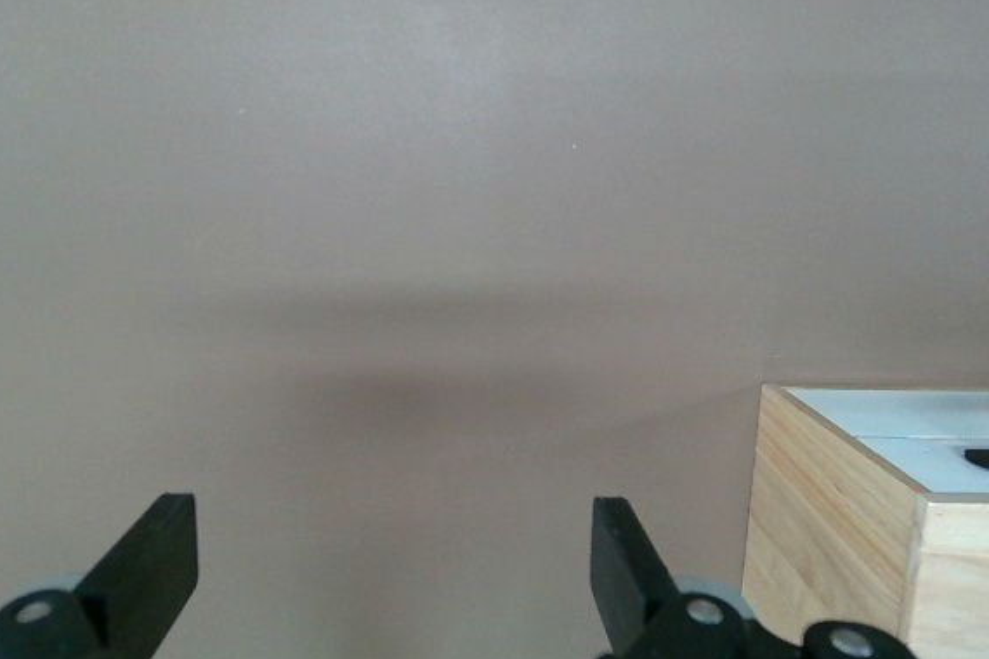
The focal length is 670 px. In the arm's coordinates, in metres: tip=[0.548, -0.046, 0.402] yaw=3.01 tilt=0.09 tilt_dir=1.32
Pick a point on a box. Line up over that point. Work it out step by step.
Box: pixel (870, 514)
Where the gripper would land: (432, 243)
Error right in the image ≈ 0.285 m
Error up in the image ≈ -0.158 m
Image right, in the arm's axes = (cos(yaw), sin(yaw)) = (cos(3.01), sin(3.01)) = (-0.991, 0.131)
Image up, in the arm's axes = (-sin(yaw), cos(yaw)) = (-0.131, -0.991)
Move = error right * image right + error up * image up = 0.285 * (-0.991, 0.131) + (-0.158) * (-0.131, -0.991) = (-0.262, 0.194) m
New position = tip + move = (0.548, -0.046) + (-0.262, 0.194) = (0.286, 0.148) m
Distance to move = sqrt((-0.262)^2 + 0.194^2) = 0.326 m
Lined up already (within 0.02 m)? 0.326 >= 0.02, so no
